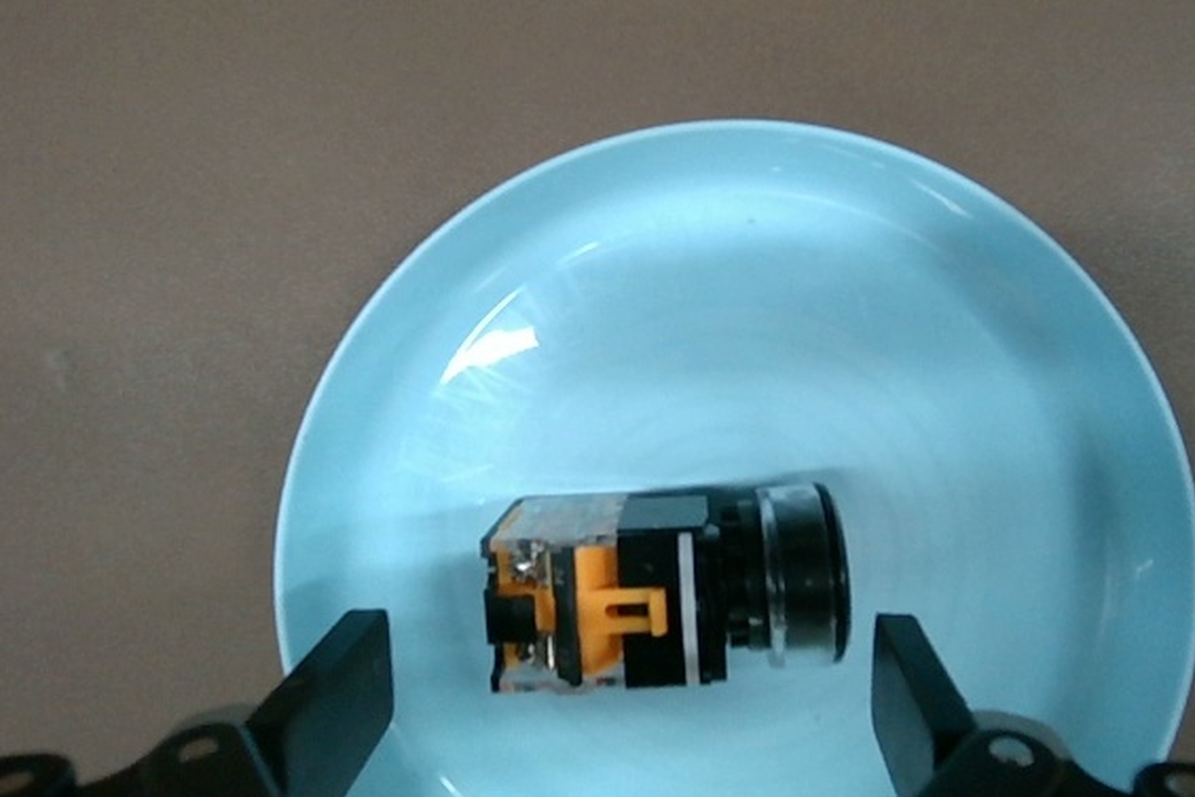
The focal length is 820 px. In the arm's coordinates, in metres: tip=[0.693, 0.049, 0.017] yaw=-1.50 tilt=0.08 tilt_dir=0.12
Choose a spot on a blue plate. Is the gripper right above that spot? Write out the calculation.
Blue plate: pixel (1016, 341)
Going straight down, the gripper lands at: (632, 659)
Offset right in the image ≈ 0.082 m
Offset up in the image ≈ 0.062 m
Image right, in the arm's axes = (cos(yaw), sin(yaw)) = (cos(-1.50), sin(-1.50)) = (0.071, -0.997)
Image up, in the arm's axes = (-sin(yaw), cos(yaw)) = (0.997, 0.071)
Move = offset right · image right + offset up · image up = 0.082 · (0.071, -0.997) + 0.062 · (0.997, 0.071) = (0.068, -0.077) m
Goal = tip + move = (0.693, 0.049) + (0.068, -0.077) = (0.761, -0.028) m
Length of the move = √(0.068² + (-0.077)²) = 0.103 m
Lined up (within 0.02 m)? 0.103 ≥ 0.02, so no
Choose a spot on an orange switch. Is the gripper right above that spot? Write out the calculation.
Orange switch: pixel (652, 599)
Going straight down, the gripper lands at: (632, 659)
Offset right in the image ≈ 0.005 m
Offset up in the image ≈ 0.018 m
Image right, in the arm's axes = (cos(yaw), sin(yaw)) = (cos(-1.50), sin(-1.50)) = (0.071, -0.997)
Image up, in the arm's axes = (-sin(yaw), cos(yaw)) = (0.997, 0.071)
Move = offset right · image right + offset up · image up = 0.005 · (0.071, -0.997) + 0.018 · (0.997, 0.071) = (0.018, -0.004) m
Goal = tip + move = (0.693, 0.049) + (0.018, -0.004) = (0.711, 0.045) m
Length of the move = √(0.018² + (-0.004)²) = 0.018 m
Lined up (within 0.02 m)? 0.018 < 0.02, so yes
